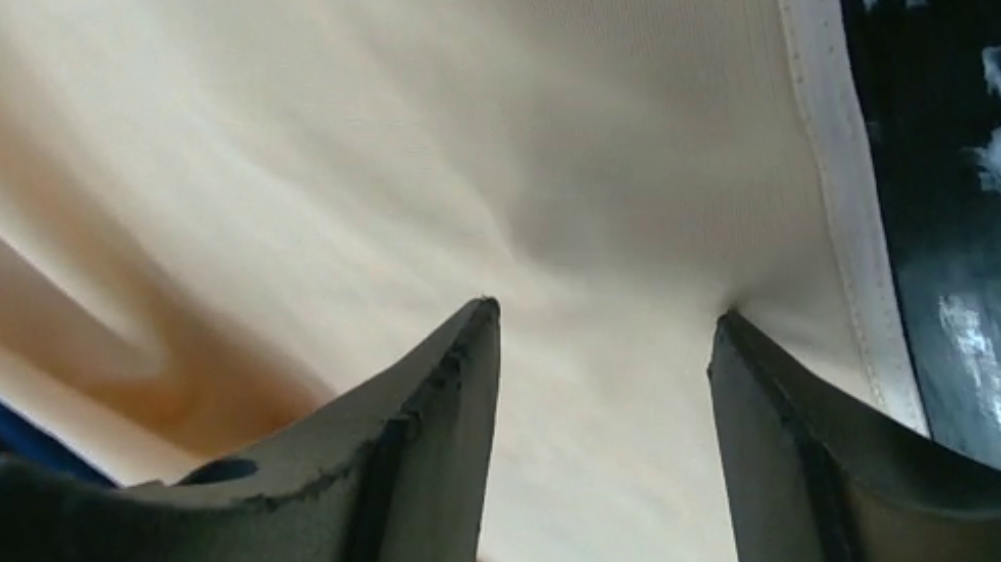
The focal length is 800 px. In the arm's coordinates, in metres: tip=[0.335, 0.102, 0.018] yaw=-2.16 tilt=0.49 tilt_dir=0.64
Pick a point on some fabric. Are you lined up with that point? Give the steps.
Fabric: pixel (350, 29)
Where the gripper would land: (622, 290)
Offset right in the picture ~ -0.053 m
Offset up in the picture ~ 0.045 m
Picture right, in the arm's axes = (cos(yaw), sin(yaw)) = (cos(-2.16), sin(-2.16)) = (-0.556, -0.831)
Picture up, in the arm's axes = (-sin(yaw), cos(yaw)) = (0.831, -0.556)
Move = offset right * picture right + offset up * picture up = -0.053 * (-0.556, -0.831) + 0.045 * (0.831, -0.556) = (0.067, 0.019) m
Target = tip + move = (0.335, 0.102) + (0.067, 0.019) = (0.402, 0.121) m
Distance to move = sqrt(0.067**2 + 0.019**2) = 0.070 m
Lined up (within 0.02 m)? 0.070 >= 0.02, so no
